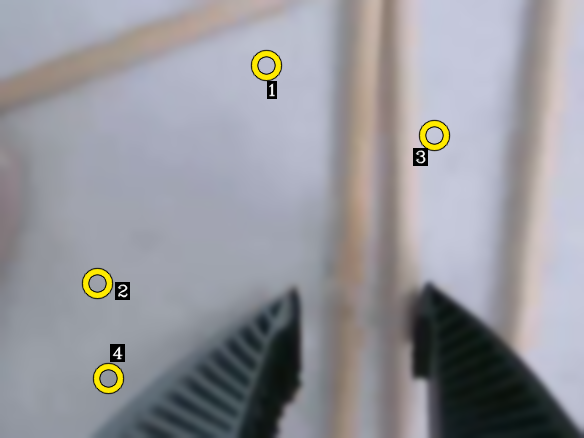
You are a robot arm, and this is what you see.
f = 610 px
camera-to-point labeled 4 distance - 5.8 in
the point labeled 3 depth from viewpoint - 5.2 in
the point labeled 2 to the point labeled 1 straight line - 2.4 in
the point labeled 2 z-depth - 5.6 in
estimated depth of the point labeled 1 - 5.1 in
